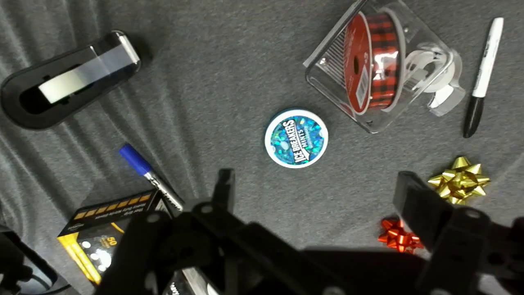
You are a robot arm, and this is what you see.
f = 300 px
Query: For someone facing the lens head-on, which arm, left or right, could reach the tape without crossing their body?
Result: Right.
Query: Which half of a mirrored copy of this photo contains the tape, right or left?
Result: Right.
